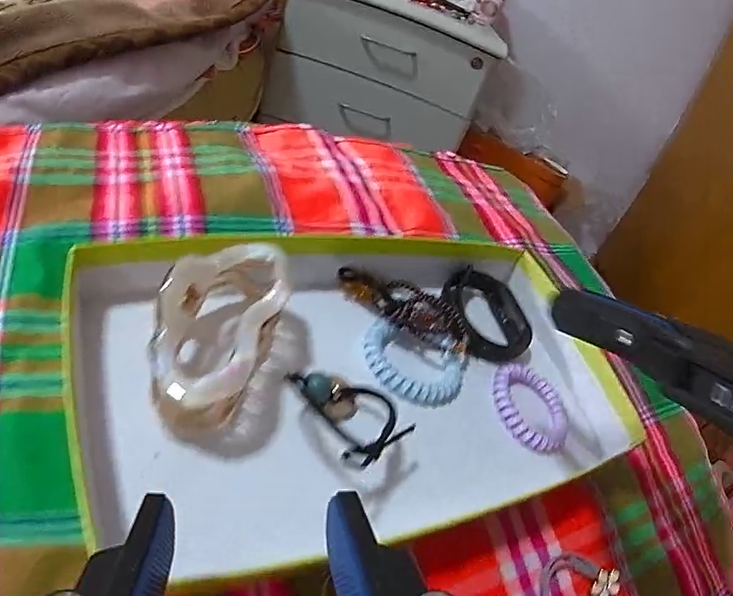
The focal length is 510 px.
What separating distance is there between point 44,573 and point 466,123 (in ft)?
3.16

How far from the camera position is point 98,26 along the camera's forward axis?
48.8 cm

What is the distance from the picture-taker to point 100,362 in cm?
19.6

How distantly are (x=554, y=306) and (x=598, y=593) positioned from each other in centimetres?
14.3

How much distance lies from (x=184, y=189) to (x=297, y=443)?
0.576ft

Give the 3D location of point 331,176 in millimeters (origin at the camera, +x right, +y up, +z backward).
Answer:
(-22, 87, -360)

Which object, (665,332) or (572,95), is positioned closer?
(665,332)

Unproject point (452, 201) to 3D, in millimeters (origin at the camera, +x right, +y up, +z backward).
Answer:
(73, 80, -417)

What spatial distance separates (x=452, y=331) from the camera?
28.1cm

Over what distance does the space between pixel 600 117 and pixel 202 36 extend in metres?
1.11

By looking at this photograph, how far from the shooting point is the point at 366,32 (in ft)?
2.77

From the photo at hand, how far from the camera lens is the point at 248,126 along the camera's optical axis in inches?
15.33

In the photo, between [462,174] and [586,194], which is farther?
[586,194]

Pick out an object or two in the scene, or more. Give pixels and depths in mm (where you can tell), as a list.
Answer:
- blue coil tie (412, 366)
- white tray (123, 335): 211 mm
- shallow box (600, 385): 287 mm
- flower hair tie (583, 591)

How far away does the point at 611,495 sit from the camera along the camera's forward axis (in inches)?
10.33

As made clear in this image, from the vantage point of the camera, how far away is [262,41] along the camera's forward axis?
883 mm

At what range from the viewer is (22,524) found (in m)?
0.14

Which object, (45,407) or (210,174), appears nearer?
(45,407)
